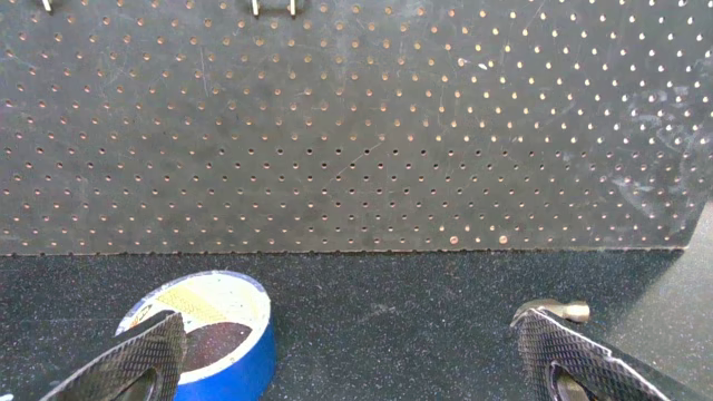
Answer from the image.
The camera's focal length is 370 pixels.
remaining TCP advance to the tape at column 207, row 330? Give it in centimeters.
About 12.5 centimeters.

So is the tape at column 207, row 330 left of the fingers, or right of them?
Left.

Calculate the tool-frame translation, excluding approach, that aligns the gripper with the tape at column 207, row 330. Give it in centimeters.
11.6 centimeters left and 14.4 centimeters down.

